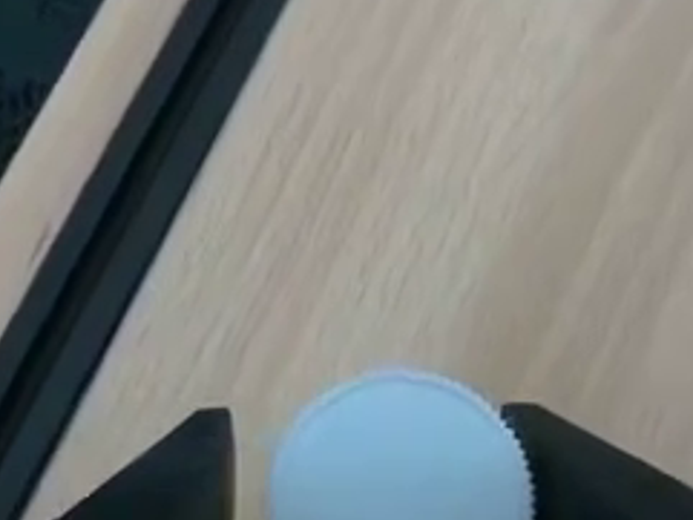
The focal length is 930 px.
depth of pixel (467, 498)
Measure in cm.
8.7
Depth to pixel (481, 104), please. Measure in cm.
16.5
Please report the distance between the lens and pixel (136, 484). Measure in cm.
8.1
